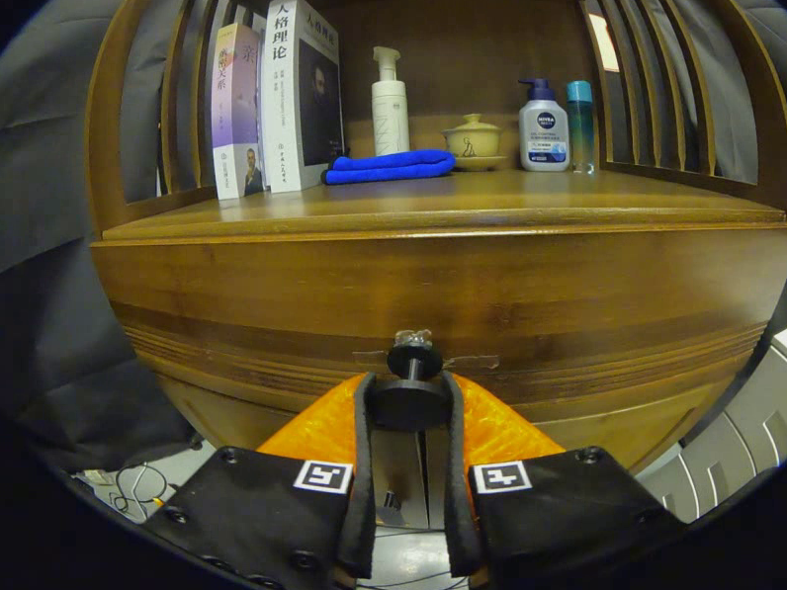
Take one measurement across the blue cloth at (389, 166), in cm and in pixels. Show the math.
Physical span ≈ 13.5 cm
Endpoints: (326, 171), (455, 161)
Span in the image = √((455 - 326)² + (171 - 161)²) = 129 px
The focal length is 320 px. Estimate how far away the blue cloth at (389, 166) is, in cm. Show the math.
Distance = focal length · physical span / span in the image = 320 · 13.5 / 129 = 33.5 cm
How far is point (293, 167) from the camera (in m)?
0.29
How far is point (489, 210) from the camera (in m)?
0.14
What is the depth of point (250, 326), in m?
0.16
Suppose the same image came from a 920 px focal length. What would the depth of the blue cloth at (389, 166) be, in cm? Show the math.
Distance = focal length · physical span / span in the image = 920 · 13.5 / 129 = 96.3 cm
